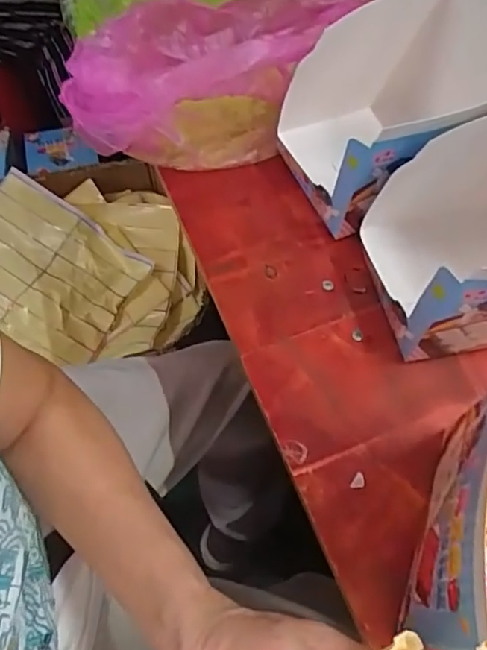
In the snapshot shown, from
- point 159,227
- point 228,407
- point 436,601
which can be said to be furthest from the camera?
point 159,227

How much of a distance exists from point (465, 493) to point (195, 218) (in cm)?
35.5

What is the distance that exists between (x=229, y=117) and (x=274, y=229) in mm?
139

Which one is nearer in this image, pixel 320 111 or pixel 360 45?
pixel 360 45

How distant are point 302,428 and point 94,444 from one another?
6.95 inches

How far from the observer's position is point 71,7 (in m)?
0.660

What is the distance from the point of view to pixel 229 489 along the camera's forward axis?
2.894ft

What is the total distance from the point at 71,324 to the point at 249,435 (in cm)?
47.8

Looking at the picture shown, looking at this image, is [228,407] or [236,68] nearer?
[236,68]

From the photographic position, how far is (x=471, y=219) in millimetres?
593

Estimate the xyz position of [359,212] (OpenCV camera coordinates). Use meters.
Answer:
(0.109, -0.106, 0.535)

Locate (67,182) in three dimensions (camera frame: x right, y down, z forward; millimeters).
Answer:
(-346, -279, 1100)

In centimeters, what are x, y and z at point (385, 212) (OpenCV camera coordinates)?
(13.4, -10.7, 54.0)

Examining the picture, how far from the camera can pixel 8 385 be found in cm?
35.8

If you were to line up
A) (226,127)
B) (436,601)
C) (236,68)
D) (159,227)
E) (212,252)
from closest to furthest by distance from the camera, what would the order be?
(436,601), (236,68), (212,252), (226,127), (159,227)

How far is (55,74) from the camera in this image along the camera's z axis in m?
1.189

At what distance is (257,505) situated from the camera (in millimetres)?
885

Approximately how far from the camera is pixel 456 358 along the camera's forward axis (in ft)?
1.691

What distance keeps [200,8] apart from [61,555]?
1.755 feet

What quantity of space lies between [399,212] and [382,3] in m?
0.187

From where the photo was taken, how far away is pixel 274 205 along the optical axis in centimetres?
60.4

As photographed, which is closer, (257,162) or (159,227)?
(257,162)

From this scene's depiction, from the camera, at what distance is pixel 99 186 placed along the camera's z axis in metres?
1.177
